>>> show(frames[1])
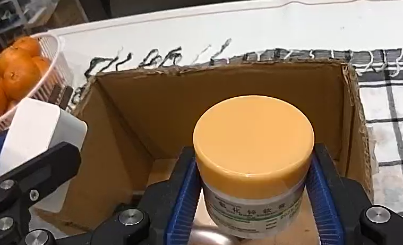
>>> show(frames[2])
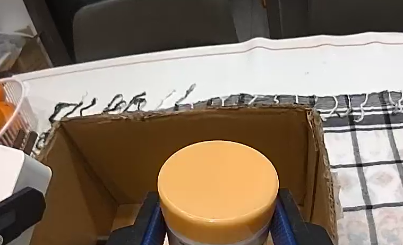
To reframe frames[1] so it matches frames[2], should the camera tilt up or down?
up
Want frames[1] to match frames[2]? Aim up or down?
up
